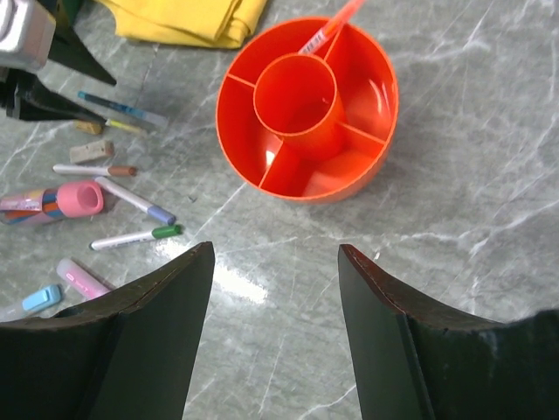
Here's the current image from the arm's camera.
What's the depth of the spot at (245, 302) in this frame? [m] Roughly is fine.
It's roughly 0.37 m from the lens.
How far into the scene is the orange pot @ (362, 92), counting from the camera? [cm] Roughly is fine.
Its depth is about 33 cm.
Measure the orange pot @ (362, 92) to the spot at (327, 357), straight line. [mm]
Close to 264 mm.
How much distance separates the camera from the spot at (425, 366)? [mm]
Maybe 55 mm.
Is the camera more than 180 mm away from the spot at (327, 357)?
Yes.
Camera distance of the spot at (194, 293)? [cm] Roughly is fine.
Depth: 12 cm.
